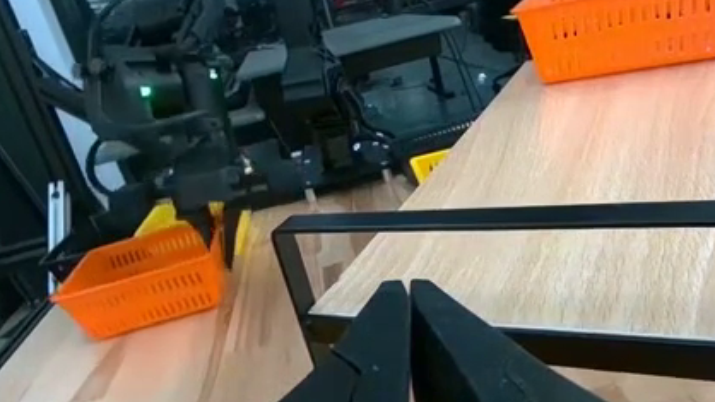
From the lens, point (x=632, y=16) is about 389 millimeters away.
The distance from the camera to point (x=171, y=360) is 469 millimeters.
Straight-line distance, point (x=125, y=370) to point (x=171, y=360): 42 millimeters.
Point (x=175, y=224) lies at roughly 603 millimeters from the camera.
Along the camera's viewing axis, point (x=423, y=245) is 213 millimeters out.
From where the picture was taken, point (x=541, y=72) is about 427 millimeters away.
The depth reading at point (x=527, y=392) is 63 millimeters.
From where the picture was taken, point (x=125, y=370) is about 473 millimeters away.
